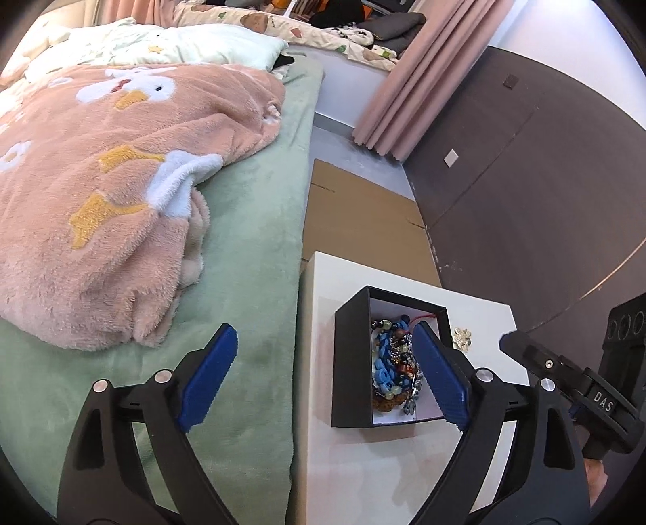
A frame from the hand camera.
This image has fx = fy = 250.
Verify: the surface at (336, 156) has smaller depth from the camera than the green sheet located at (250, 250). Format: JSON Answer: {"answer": false}
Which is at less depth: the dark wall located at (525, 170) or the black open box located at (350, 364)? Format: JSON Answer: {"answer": "black open box"}
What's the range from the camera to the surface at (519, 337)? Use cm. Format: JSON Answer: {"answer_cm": 13.1}
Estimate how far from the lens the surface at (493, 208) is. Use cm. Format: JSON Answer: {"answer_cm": 89.4}
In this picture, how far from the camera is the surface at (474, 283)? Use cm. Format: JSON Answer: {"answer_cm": 92.2}
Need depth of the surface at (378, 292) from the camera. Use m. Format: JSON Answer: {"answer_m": 0.214}
